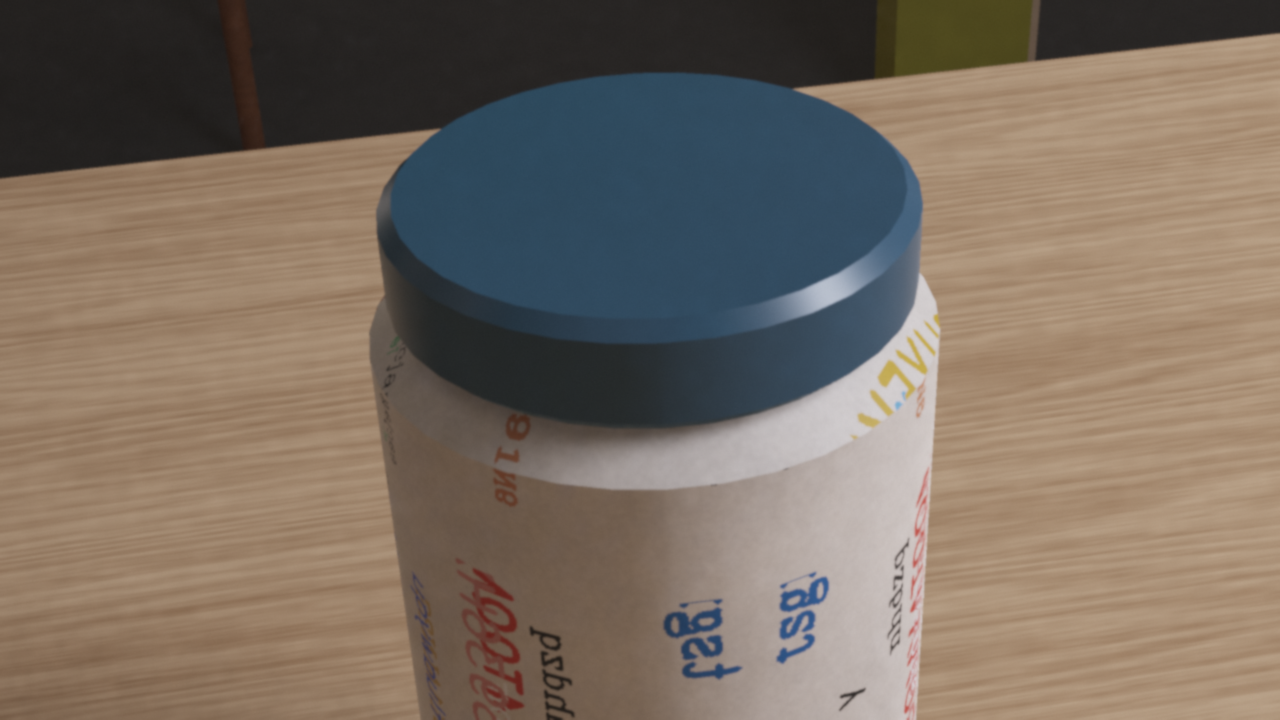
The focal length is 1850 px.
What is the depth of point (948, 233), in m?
0.502
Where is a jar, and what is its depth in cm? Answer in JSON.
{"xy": [658, 406], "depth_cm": 20.9}
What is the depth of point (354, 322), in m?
0.475
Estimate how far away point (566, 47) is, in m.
2.600
